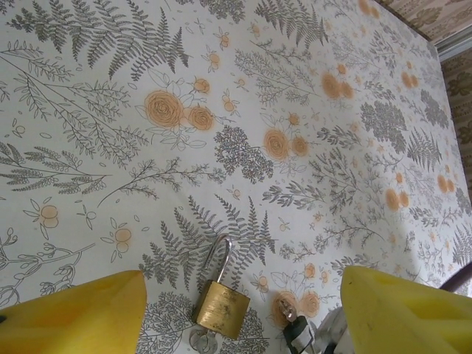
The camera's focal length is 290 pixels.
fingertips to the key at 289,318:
26.0 cm
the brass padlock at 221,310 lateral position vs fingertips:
1.8 cm left
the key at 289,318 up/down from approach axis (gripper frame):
20.7 cm down
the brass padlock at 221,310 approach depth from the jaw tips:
11.3 cm
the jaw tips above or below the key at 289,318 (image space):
Above
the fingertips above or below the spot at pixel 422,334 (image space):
Above
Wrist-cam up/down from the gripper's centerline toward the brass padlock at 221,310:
Down
